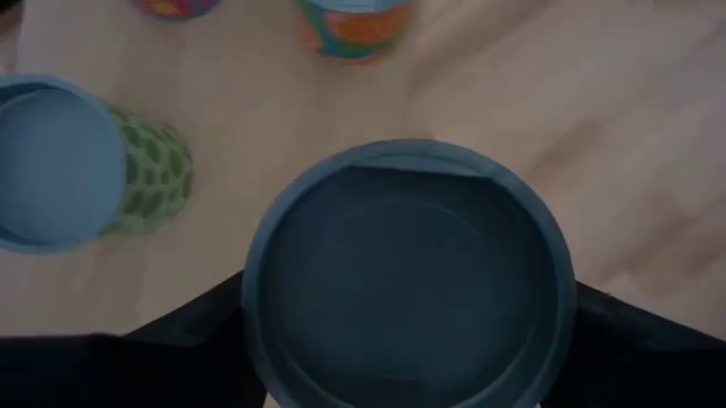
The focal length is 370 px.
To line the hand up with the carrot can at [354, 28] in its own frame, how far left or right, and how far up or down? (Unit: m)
left: 0.015, then up: 0.073
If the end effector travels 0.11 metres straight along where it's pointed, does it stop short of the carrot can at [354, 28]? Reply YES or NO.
NO
